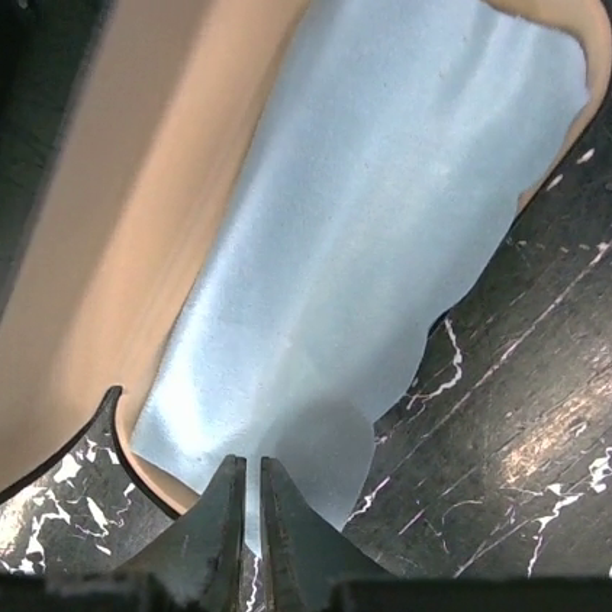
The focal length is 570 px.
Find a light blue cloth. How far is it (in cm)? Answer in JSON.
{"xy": [415, 115], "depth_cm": 12.9}
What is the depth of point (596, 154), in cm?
12.8
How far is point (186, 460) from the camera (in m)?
0.175
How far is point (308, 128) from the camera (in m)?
0.135
